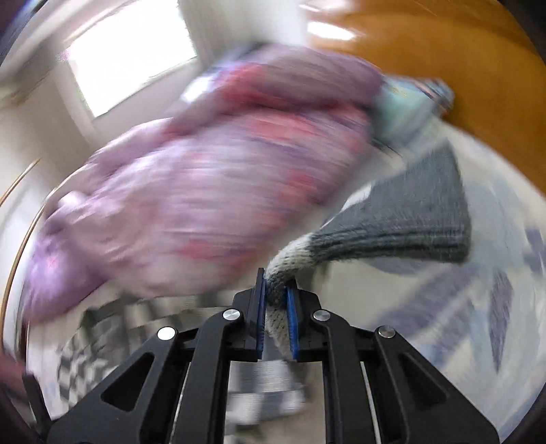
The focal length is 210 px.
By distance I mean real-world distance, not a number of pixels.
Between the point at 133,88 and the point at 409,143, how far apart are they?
9.576 feet

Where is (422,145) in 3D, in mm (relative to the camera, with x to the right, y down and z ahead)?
(468, -241, 498)

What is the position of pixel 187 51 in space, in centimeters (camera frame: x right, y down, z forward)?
(-108.0, -218.8, 184.5)

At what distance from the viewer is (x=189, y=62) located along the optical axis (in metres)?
1.926

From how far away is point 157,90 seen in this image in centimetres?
197.1

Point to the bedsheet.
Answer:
(477, 307)

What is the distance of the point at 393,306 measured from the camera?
0.285 m

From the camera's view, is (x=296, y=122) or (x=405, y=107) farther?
(x=405, y=107)

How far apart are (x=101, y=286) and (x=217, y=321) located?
24.78 inches

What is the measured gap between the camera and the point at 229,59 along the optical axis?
1628 millimetres

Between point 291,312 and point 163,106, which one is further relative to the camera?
point 163,106

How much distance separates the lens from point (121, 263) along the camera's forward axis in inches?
15.07

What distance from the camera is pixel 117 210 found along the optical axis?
41.9 centimetres

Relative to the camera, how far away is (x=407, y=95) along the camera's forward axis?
52.1 cm

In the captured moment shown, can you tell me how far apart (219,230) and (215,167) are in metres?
0.133

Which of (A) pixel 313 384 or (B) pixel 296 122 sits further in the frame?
(B) pixel 296 122

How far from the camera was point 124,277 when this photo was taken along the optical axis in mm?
385

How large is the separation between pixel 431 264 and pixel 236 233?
367mm
